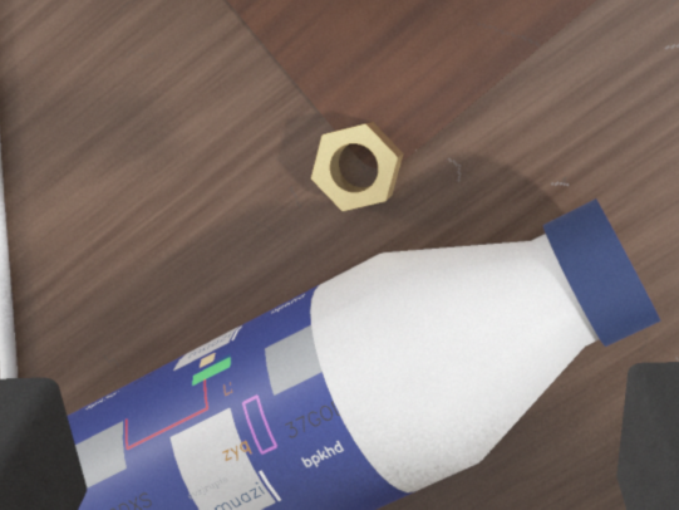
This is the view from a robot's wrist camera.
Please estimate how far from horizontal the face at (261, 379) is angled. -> 39°
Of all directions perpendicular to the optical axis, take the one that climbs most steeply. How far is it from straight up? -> 72°
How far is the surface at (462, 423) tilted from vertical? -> 57°
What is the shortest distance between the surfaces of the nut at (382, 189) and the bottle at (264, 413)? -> 0.013 m
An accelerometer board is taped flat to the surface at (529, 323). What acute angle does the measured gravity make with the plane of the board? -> 68°
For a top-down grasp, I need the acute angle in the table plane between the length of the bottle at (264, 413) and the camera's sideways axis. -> 30°
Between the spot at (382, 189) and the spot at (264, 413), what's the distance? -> 0.060 m
